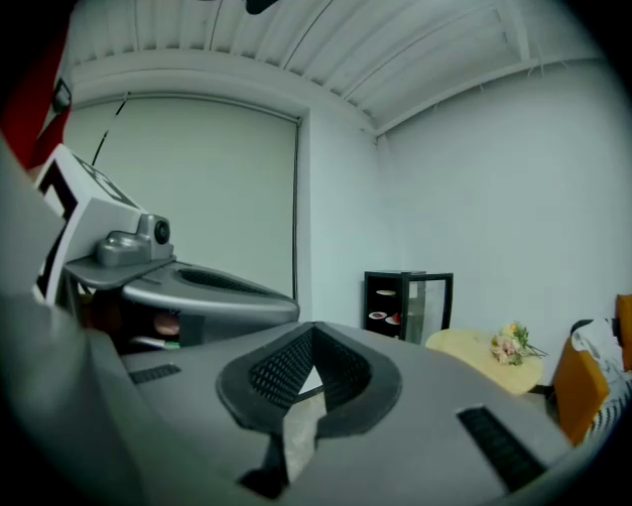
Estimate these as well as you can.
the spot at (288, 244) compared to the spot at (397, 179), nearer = The spot at (288, 244)
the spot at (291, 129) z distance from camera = 1.198 metres
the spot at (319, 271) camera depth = 1.088 metres
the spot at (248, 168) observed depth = 1.019 metres
